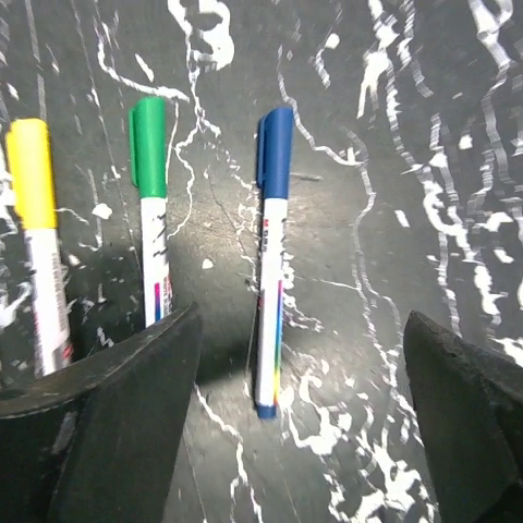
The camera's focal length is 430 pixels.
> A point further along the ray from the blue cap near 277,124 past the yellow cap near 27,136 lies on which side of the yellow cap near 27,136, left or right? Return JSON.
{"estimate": "left"}
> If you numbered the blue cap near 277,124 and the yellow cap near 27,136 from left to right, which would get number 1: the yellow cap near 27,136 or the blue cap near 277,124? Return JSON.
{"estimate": "the yellow cap"}
